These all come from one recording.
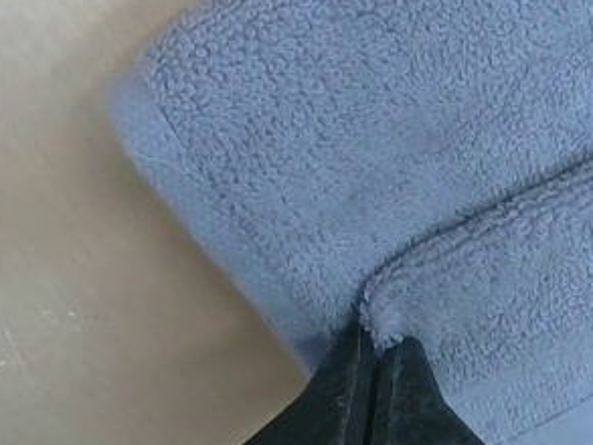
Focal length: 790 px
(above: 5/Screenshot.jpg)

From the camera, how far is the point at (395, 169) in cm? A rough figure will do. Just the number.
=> 14
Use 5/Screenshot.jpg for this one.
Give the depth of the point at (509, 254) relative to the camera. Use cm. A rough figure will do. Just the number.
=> 15
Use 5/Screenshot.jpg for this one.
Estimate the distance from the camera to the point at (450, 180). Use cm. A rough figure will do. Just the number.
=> 15
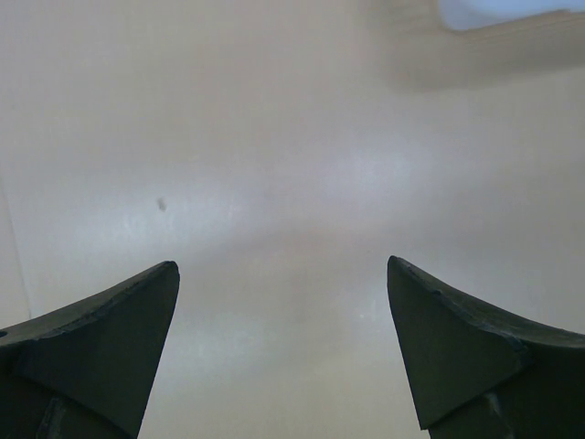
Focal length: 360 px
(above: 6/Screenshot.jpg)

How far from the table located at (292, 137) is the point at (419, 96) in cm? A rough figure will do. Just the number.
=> 11
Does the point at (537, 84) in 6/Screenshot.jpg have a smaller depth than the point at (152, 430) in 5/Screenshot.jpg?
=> no
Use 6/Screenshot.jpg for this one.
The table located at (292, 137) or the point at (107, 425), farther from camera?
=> table located at (292, 137)
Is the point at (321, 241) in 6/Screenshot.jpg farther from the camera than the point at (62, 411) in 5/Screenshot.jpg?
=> yes
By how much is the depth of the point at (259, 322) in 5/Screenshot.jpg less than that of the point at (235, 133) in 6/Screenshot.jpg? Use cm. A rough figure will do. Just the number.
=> 14
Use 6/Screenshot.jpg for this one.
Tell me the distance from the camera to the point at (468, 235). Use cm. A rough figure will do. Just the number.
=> 30
